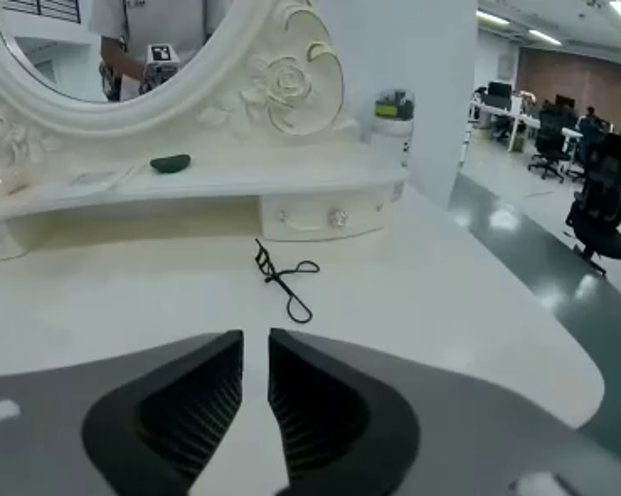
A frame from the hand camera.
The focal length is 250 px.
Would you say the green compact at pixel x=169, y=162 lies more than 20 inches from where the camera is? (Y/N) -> N
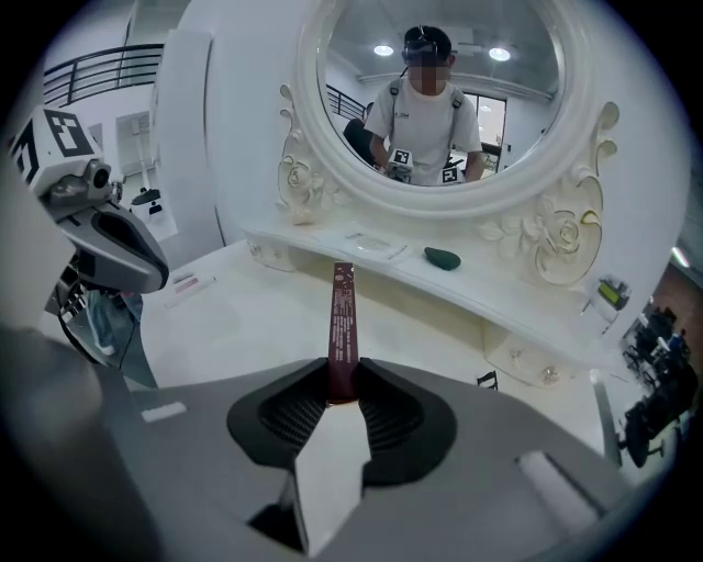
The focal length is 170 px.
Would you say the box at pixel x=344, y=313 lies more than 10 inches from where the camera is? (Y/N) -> N
